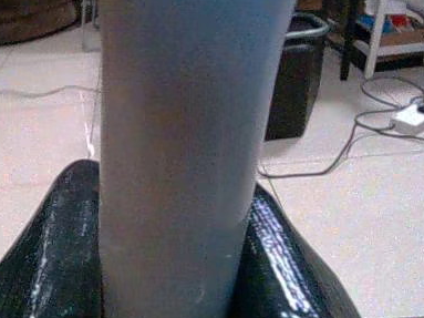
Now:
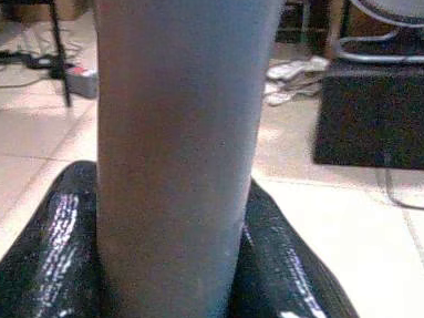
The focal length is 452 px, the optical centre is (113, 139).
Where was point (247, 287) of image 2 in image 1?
on the gripper
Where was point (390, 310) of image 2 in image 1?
hidden
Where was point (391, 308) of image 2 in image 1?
hidden
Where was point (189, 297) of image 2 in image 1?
on the gripper
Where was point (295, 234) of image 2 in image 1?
on the gripper
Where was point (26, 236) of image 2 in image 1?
on the gripper
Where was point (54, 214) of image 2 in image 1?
on the gripper
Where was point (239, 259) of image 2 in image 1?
on the gripper
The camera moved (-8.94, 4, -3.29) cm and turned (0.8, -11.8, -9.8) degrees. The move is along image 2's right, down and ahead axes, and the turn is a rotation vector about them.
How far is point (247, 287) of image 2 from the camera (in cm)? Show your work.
In image 1: it moves with the camera, so can't triangulate
Depth ~ 6.0 cm
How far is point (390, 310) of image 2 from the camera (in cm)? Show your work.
In image 1: hidden, so can't triangulate
Depth ~ 85.1 cm
